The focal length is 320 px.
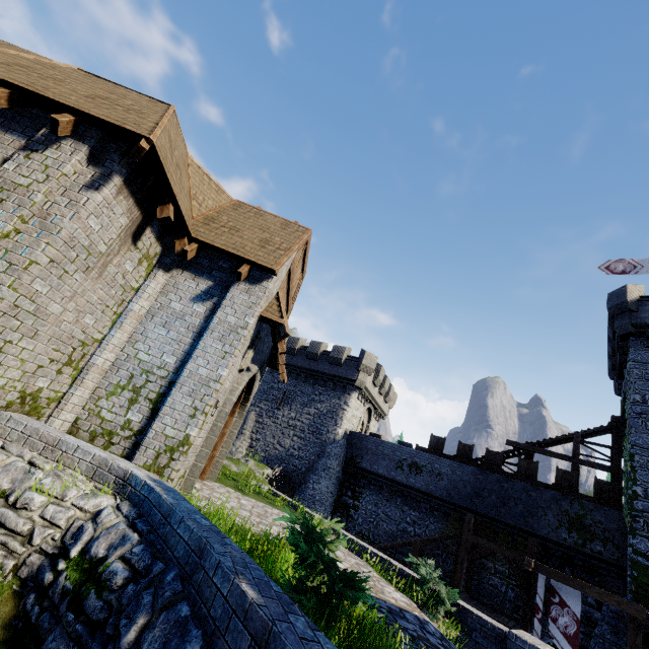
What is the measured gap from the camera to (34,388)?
21.1 ft

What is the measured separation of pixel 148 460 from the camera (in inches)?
278

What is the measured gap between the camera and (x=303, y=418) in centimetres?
2873

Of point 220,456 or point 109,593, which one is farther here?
point 220,456

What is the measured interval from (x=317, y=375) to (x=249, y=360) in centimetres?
2066

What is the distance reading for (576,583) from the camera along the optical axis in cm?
1381

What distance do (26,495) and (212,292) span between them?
546cm

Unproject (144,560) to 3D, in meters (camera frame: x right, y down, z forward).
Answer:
(-2.20, 2.89, 3.97)

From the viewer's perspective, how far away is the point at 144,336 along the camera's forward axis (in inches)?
323

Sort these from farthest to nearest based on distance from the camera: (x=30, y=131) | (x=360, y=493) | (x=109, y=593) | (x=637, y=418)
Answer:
(x=360, y=493)
(x=637, y=418)
(x=30, y=131)
(x=109, y=593)

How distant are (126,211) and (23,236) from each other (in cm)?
188

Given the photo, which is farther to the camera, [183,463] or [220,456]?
[220,456]

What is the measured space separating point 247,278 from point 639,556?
21.7 metres

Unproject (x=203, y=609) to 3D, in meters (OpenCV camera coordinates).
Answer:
(-1.17, 2.75, 3.12)

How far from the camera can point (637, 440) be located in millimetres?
17266

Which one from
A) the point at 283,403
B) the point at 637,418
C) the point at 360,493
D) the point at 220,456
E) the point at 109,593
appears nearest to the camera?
the point at 109,593

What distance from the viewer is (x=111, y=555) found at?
4070mm

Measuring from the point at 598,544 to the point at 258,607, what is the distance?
23.3 metres

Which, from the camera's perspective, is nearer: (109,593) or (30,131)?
(109,593)

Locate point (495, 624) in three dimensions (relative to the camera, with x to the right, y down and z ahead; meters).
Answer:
(4.43, 7.76, 8.41)

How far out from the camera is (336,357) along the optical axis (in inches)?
1162

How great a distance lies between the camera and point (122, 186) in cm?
655

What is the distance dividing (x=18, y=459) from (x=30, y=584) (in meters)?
2.02
